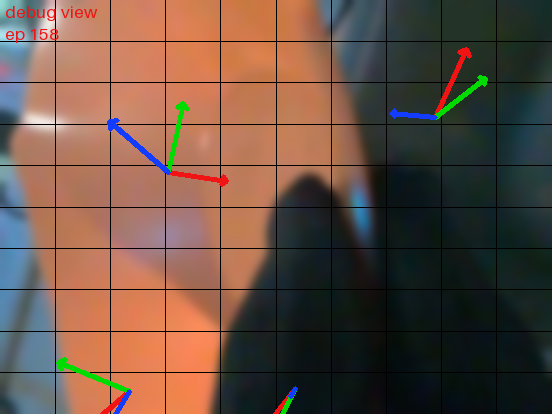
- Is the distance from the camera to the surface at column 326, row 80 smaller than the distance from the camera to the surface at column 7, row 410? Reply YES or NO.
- YES.
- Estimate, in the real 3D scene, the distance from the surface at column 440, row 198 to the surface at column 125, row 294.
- Roughly 18.5 centimeters.
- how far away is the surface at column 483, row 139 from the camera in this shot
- Roughly 42.0 centimeters.
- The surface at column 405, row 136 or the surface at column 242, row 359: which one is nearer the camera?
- The surface at column 242, row 359.
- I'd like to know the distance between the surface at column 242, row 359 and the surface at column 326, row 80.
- Roughly 4.2 centimeters.
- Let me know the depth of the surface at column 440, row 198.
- Roughly 8.1 centimeters.
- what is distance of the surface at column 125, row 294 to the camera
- Roughly 24.1 centimeters.
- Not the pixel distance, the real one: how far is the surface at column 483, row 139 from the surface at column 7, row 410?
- Roughly 45.8 centimeters.
